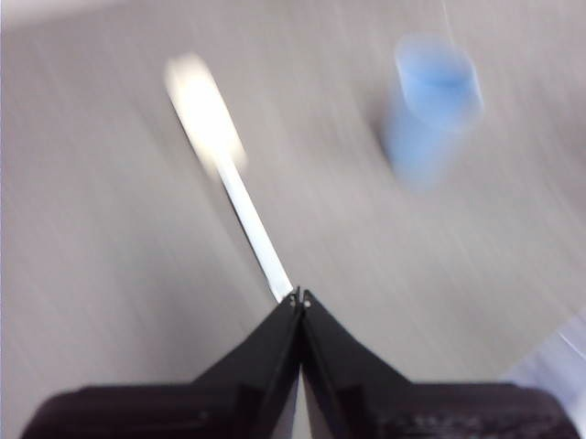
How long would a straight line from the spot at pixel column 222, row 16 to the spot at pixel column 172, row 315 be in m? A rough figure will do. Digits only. 0.49
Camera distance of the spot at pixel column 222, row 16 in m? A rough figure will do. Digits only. 0.65
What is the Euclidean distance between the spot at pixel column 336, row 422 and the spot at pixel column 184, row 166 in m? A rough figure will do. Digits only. 0.44
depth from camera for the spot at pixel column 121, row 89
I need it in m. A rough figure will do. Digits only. 0.54
